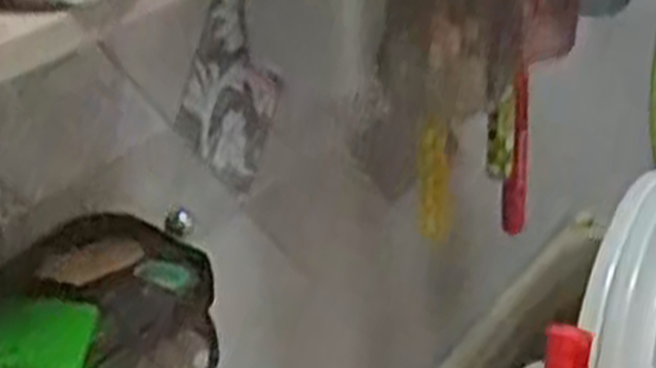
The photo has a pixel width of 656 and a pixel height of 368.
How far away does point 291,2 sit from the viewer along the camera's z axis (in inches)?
25.07

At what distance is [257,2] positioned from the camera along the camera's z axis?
0.643 m

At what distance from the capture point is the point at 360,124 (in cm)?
72.8

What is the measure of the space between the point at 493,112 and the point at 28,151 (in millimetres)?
269

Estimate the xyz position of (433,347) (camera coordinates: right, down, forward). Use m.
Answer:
(0.082, 0.127, 0.916)

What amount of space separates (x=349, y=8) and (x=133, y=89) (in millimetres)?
122

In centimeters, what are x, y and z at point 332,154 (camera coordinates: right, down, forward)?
(0.3, -1.8, 74.2)

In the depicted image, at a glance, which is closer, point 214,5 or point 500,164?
point 214,5

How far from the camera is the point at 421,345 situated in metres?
0.900

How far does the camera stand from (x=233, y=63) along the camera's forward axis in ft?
2.175

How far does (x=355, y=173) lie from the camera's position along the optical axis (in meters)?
0.759

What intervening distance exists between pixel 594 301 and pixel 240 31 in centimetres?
43.2

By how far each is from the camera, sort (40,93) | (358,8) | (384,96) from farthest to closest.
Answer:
(384,96) > (358,8) > (40,93)

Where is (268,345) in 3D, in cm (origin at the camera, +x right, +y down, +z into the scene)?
(-4.0, 11.0, 80.2)

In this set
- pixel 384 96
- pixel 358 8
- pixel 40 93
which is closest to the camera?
pixel 40 93

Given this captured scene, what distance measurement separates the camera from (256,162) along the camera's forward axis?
2.354ft

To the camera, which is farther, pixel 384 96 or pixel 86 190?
pixel 384 96

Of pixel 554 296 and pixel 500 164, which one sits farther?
pixel 554 296

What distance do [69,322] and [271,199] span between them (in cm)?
22.3

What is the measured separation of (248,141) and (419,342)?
269 millimetres

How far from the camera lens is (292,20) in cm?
64.6

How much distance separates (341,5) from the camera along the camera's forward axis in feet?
2.070

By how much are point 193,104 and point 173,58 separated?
0.123 ft
